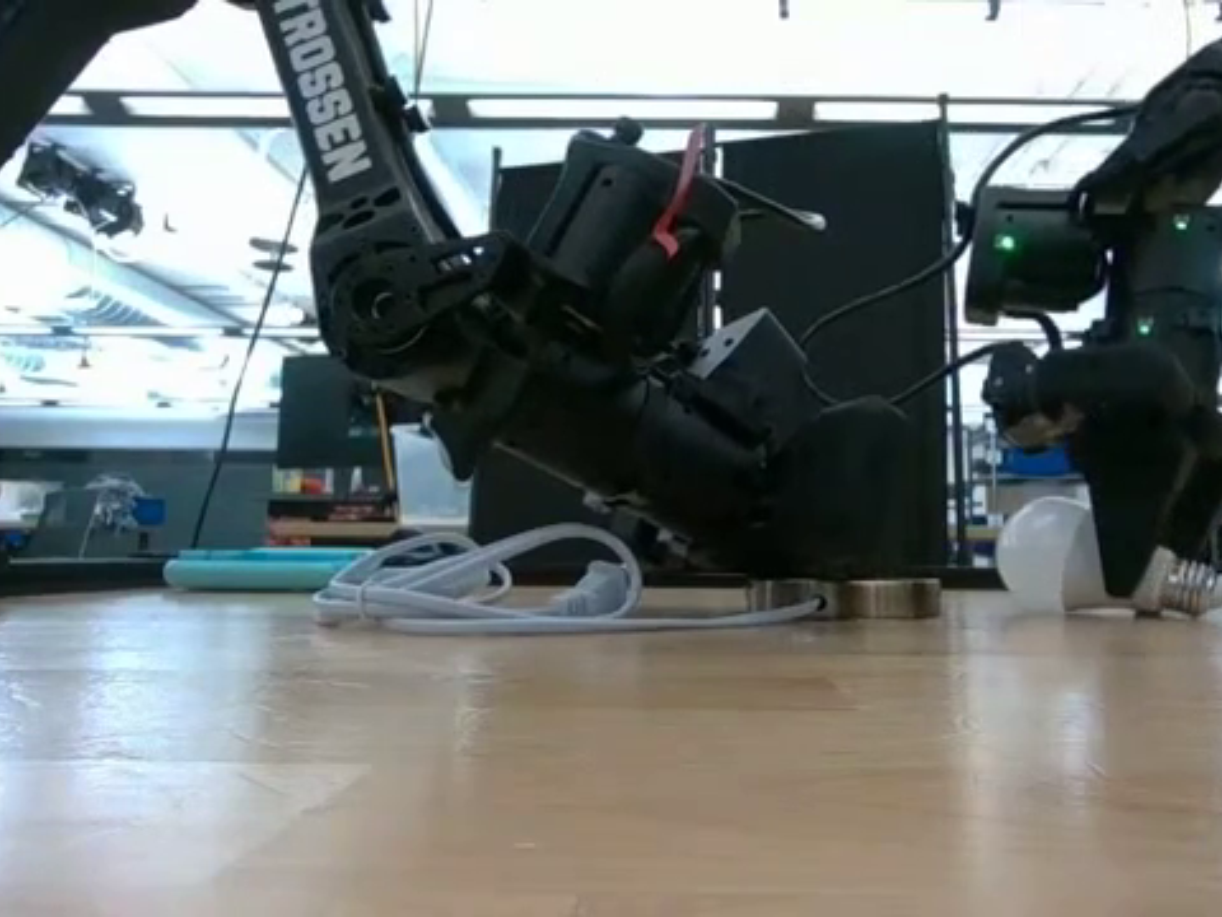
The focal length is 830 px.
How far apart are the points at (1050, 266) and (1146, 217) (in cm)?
5.4
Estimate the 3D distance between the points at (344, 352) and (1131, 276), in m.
0.38
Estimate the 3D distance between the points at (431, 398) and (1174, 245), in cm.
37.3
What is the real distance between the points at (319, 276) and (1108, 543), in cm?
36.6
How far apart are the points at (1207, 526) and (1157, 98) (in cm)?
22.3
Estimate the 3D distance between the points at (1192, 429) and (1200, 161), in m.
0.14
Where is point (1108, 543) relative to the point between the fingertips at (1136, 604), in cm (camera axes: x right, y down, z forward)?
-2.1, -3.2, -1.6
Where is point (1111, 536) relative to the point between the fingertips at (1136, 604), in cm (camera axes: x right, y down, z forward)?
-2.1, -3.5, -1.6
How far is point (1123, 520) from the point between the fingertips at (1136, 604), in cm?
5.0
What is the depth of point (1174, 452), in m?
0.37
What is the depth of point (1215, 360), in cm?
41.1
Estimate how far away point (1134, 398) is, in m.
0.35
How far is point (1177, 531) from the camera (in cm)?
43.2
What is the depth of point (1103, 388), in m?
0.36
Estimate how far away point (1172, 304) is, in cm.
41.5
